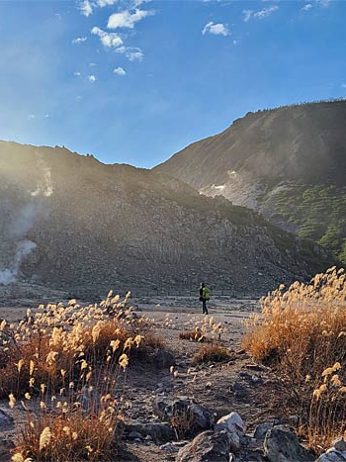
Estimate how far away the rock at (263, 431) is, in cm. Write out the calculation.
Endpoints: (270, 422), (257, 440)
Real span: about 25.7 cm
Span in the image = sqrt((270 - 257)^2 + (440 - 422)^2) = 22 px
Focal length: about 450 px
Depth = focal length * real span / span in the image = 450 * 25.7 / 22 = 525.7 cm
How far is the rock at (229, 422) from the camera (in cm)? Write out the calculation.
Endpoints: (216, 423), (245, 432)
Real span: about 36.6 cm
Span in the image = sqrt((245 - 216)^2 + (432 - 423)^2) = 30 px
Depth = focal length * real span / span in the image = 450 * 36.6 / 30 = 549.0 cm
